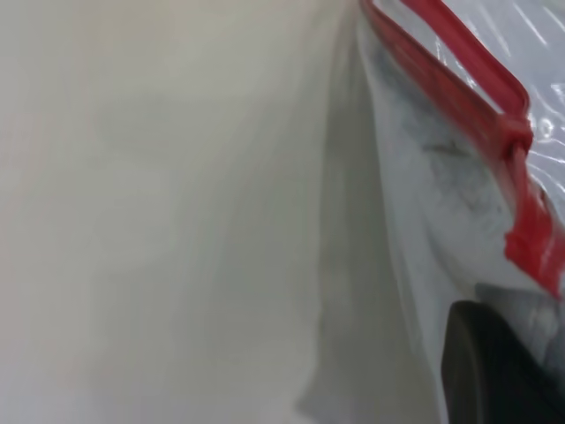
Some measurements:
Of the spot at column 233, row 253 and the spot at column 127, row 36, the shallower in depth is the spot at column 233, row 253.
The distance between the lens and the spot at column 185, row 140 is 0.273 meters.
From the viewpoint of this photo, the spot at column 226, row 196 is 0.257 meters away.
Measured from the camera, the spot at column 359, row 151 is 0.270 meters away.
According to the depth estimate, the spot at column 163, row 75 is 0.288 meters from the camera.
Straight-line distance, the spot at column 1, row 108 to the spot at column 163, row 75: 0.082 meters.
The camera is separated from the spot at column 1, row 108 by 0.275 meters.
